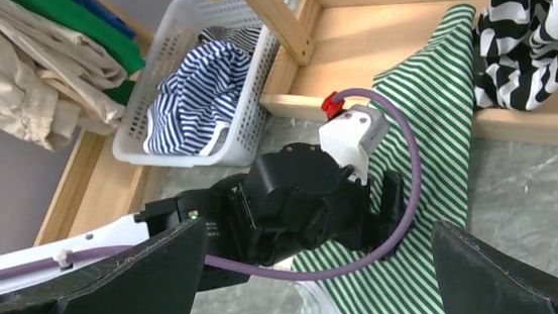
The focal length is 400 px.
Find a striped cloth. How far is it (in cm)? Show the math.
Pixel: (192, 111)
Endpoints: (177, 154), (214, 42)
Span in the image = sqrt((214 - 177)^2 + (154 - 42)^2) = 118 px
Real span: about 17.4 cm
Depth = focal length * real span / span in the image = 400 * 17.4 / 118 = 59.0 cm
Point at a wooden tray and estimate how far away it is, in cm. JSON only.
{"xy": [366, 24], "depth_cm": 65.5}
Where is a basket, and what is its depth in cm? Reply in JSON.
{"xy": [189, 15], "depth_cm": 76.7}
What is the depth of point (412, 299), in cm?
45.1
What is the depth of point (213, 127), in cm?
59.1
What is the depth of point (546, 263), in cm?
42.9
